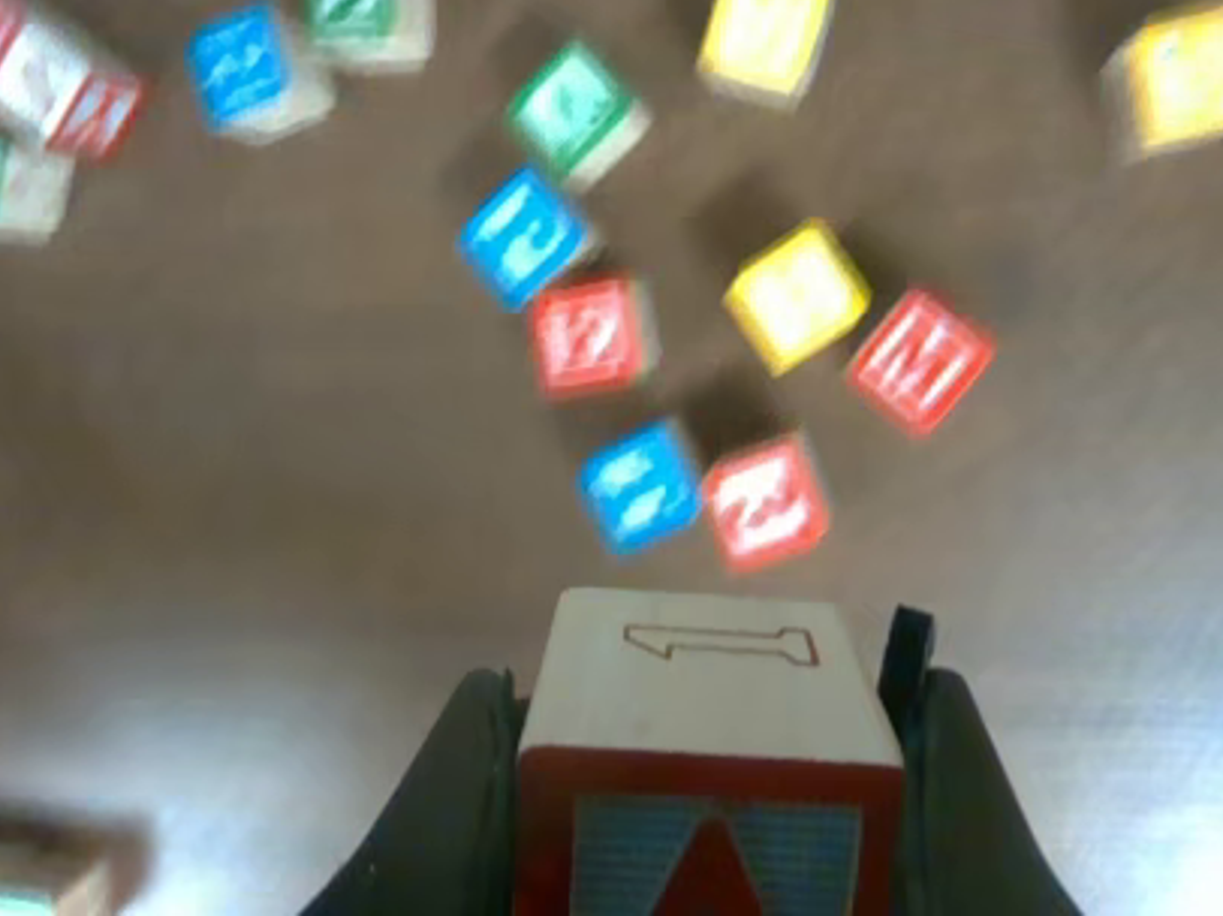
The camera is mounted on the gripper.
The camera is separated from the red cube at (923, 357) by twenty-nine centimetres.
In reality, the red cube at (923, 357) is three centimetres wide.
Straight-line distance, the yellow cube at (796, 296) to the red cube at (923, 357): four centimetres.
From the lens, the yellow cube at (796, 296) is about twenty-nine centimetres away.
